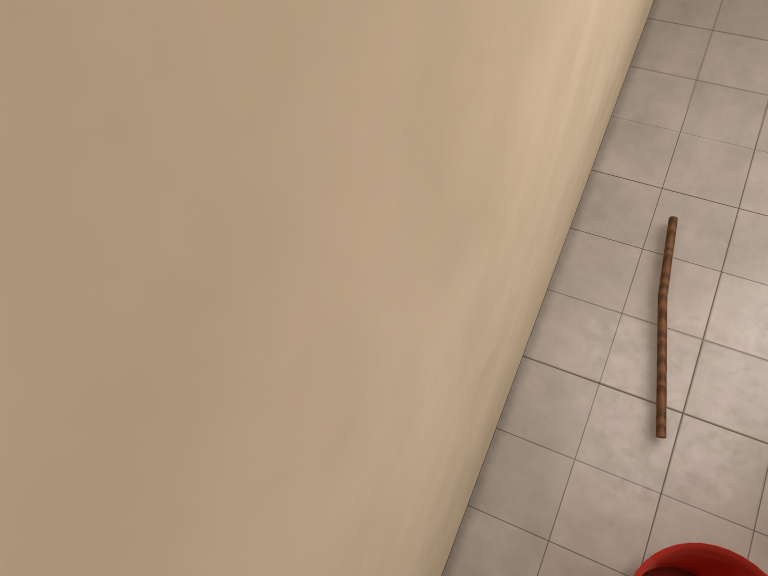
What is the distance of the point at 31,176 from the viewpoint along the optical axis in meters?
0.13

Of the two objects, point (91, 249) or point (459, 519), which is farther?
point (459, 519)

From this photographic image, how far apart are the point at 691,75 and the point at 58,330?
276.0 centimetres

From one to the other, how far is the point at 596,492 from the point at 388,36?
190.4 centimetres

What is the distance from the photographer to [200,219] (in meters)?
0.19

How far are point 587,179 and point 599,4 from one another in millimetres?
1455

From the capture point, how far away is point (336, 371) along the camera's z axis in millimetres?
358

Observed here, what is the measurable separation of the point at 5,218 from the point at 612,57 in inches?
64.18

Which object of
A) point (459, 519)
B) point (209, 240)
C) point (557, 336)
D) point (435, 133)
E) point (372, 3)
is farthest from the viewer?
point (557, 336)

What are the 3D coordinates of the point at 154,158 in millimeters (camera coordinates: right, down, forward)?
(-60, -34, 164)

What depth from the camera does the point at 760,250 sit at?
212.7cm

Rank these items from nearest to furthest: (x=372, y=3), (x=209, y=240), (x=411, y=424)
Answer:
(x=209, y=240) < (x=372, y=3) < (x=411, y=424)

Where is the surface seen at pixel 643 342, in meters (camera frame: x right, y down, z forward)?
(0.858, 0.180, 2.065)

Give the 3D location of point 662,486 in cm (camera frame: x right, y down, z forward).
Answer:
(84.1, 60.0, 188.6)

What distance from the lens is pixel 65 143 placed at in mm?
137

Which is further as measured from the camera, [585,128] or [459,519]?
[459,519]

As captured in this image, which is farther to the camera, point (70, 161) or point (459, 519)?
point (459, 519)

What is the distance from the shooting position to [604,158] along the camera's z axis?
2.36 meters

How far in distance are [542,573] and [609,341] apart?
2.499ft

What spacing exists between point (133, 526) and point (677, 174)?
2.43 m

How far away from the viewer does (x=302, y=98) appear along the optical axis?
224mm

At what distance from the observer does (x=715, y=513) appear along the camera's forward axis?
6.025ft

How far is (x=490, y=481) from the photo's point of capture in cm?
196.7
